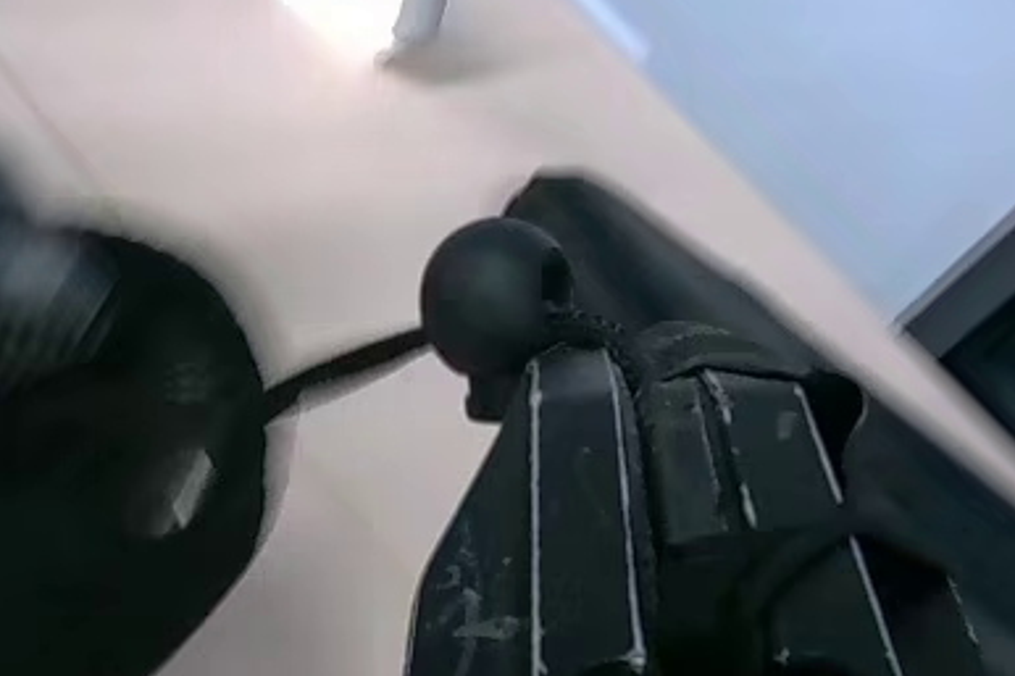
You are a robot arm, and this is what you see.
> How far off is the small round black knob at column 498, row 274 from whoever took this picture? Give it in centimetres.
10.3 cm
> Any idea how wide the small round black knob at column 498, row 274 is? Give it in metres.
0.015 m
